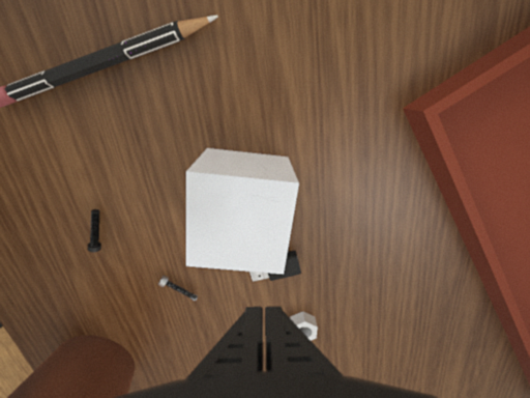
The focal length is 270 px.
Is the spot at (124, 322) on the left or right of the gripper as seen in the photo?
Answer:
Left.
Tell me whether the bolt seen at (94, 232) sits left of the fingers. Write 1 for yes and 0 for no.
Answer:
1
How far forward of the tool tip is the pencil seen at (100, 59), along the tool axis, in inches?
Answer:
2.3 in.
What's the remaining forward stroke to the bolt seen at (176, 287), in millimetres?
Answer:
101 mm.
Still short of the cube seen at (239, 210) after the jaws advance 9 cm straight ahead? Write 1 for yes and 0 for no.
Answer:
0
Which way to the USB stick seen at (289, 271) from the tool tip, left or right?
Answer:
Right.
